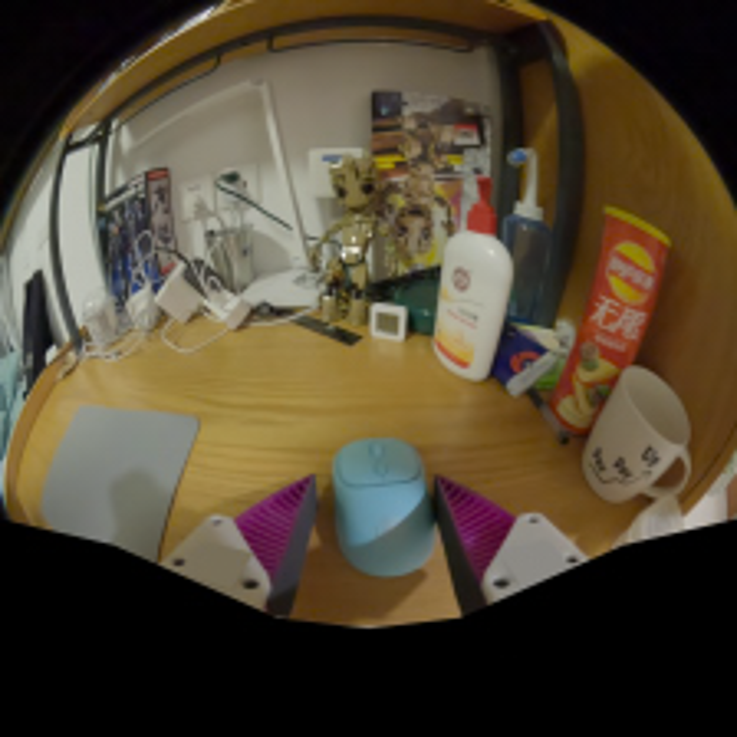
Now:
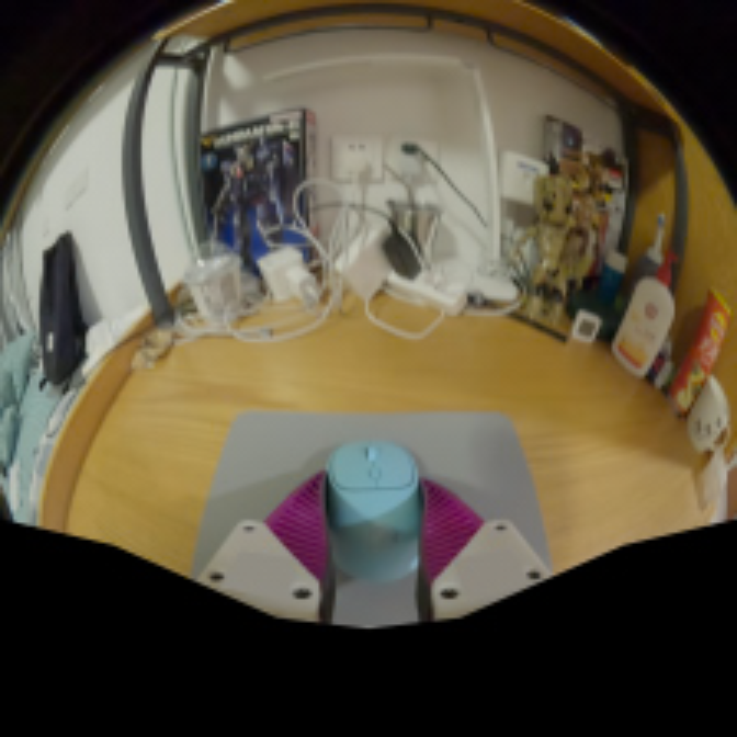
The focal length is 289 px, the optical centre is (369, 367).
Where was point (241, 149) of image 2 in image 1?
[116, 212]
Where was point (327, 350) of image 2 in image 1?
[134, 365]
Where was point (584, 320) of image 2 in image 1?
[379, 314]
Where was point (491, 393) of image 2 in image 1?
[205, 398]
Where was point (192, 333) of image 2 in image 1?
[85, 355]
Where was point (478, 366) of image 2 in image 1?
[215, 374]
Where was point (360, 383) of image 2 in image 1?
[133, 388]
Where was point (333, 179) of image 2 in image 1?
[182, 220]
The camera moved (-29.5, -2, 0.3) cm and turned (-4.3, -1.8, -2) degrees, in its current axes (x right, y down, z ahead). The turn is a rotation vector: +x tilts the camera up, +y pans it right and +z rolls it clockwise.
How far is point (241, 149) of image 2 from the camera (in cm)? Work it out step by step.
In image 1: (116, 212)
Lens distortion: too large to triangulate
Depth ≈ 31.4 cm
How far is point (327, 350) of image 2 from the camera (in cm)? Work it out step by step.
In image 1: (134, 365)
Lens distortion: too large to triangulate
Depth ≈ 33.1 cm
